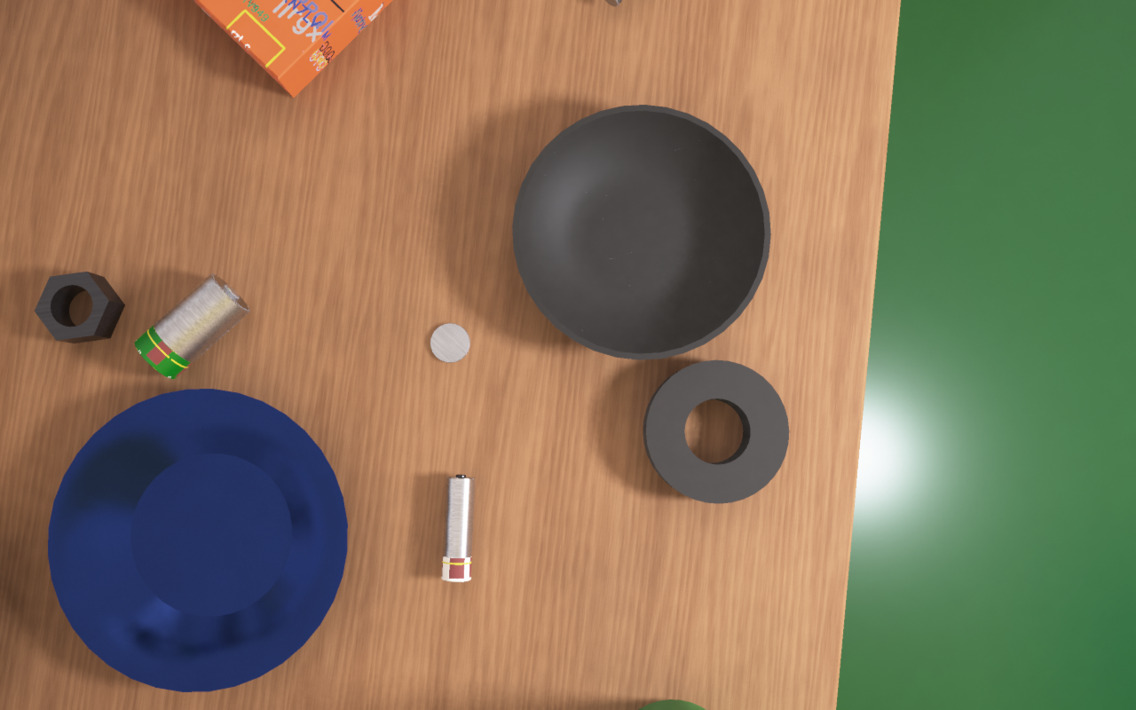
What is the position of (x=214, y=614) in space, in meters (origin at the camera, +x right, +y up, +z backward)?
(-0.175, -0.128, -0.453)

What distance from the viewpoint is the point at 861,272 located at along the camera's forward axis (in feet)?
1.543

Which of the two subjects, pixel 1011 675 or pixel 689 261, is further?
pixel 1011 675

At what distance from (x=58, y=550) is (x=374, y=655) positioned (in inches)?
6.26

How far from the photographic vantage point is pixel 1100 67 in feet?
3.676

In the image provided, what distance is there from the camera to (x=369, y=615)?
457mm

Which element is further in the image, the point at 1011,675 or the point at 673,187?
the point at 1011,675

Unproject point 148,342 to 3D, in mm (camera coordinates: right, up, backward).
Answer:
(-202, 6, -442)

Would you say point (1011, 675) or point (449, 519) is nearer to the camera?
point (449, 519)

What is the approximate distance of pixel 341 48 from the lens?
47.6 centimetres

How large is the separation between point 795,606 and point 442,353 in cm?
21.8

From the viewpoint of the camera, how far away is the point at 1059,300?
1.099m

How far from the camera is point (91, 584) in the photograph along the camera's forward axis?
444 mm

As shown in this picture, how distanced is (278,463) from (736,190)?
264 mm

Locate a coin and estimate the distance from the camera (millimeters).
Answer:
(450, 343), 465 millimeters

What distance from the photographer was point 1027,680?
106.5cm

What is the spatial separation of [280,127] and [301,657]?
27.0cm

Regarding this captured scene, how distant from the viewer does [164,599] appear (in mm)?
454
